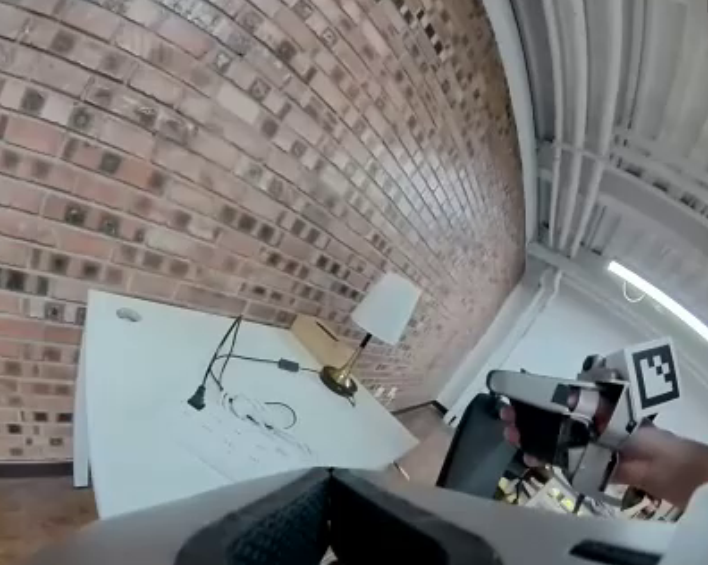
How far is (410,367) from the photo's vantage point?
2184 mm

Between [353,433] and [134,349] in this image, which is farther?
[353,433]

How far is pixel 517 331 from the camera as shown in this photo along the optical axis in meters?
3.358

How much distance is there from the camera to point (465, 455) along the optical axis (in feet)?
2.111

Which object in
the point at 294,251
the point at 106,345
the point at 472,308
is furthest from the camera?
the point at 472,308

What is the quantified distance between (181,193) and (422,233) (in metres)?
1.067

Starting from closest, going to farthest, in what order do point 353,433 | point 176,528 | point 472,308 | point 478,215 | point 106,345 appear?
point 176,528 < point 106,345 < point 353,433 < point 478,215 < point 472,308

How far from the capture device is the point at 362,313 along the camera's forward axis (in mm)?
752

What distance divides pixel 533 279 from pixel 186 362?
4279 mm

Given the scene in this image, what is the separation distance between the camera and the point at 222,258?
704 millimetres

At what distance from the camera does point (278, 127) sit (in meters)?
0.659

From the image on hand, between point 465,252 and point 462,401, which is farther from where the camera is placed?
point 462,401

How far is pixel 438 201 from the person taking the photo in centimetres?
131.5

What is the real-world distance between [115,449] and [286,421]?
1.079 ft

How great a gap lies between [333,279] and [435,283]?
0.885 metres

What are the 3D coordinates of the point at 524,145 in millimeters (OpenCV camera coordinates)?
(1187, -994, 1727)

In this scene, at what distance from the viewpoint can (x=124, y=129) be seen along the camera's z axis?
0.419 meters

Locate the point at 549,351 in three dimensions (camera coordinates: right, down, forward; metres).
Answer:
(2.612, 0.792, 3.130)

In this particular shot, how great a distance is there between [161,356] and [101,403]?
182 mm

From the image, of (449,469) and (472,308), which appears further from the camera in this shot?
(472,308)

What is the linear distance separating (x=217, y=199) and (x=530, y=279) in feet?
13.576

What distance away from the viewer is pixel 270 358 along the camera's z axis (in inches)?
27.78

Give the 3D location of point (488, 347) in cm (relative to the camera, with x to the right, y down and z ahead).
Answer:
(192.6, 85.7, 357.6)
